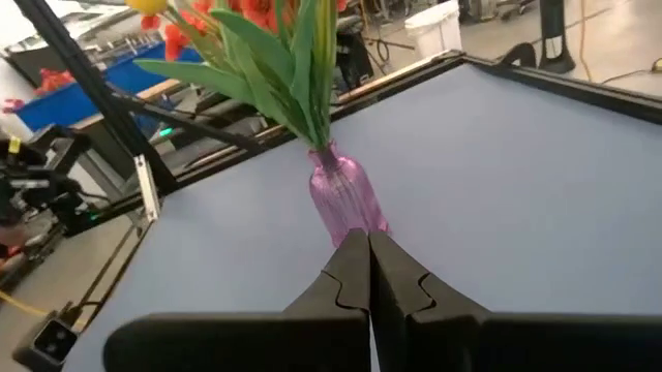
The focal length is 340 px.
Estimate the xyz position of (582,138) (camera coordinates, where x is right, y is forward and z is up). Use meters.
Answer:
(0.285, 0.381, 0.057)

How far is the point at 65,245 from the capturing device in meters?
3.24

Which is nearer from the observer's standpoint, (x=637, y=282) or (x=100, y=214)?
(x=637, y=282)

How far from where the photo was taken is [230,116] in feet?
3.54

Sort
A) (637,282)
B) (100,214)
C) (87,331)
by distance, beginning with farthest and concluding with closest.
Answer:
(100,214)
(87,331)
(637,282)

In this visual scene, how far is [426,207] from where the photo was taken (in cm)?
39.0

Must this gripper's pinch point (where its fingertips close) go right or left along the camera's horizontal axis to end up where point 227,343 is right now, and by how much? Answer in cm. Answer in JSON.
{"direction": "left", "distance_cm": 2.2}

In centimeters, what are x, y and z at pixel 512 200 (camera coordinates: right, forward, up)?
(18.3, 34.4, -1.3)

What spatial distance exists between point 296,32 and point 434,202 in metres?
0.25

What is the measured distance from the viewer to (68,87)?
2.08 m

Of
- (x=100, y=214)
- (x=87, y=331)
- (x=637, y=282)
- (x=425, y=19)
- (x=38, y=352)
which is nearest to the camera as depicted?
(x=637, y=282)

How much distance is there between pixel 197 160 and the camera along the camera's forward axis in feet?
2.84

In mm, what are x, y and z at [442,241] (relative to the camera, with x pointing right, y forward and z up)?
(107, 336, -53)

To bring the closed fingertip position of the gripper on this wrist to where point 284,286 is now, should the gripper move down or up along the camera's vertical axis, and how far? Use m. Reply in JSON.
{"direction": "down", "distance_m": 0.091}

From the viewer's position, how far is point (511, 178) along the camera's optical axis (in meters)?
0.37

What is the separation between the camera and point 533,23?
3.23 meters

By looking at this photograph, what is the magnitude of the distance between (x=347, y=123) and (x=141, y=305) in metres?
0.49

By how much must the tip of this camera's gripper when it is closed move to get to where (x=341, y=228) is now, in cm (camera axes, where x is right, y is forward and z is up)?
(-0.4, 23.2, -2.3)

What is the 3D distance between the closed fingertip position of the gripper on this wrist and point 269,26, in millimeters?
183

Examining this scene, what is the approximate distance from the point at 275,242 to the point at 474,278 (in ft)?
0.84

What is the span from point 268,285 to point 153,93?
2.31m

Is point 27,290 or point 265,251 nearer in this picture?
point 265,251

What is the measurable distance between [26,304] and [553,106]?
3.47 meters

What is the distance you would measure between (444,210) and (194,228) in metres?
0.42

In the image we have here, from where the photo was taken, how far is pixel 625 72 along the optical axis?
200.8cm

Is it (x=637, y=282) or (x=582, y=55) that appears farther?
(x=582, y=55)

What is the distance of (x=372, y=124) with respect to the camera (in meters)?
0.66
